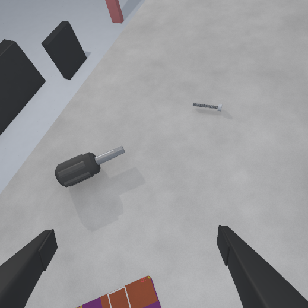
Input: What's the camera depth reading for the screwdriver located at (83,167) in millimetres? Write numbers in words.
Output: Two hundred twenty-one millimetres.
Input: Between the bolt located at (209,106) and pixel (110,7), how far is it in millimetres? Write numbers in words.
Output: Two thousand one hundred seven millimetres.
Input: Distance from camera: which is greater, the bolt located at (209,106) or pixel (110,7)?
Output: Pixel (110,7).
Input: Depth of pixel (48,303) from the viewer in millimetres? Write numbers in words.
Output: One hundred eighty-seven millimetres.
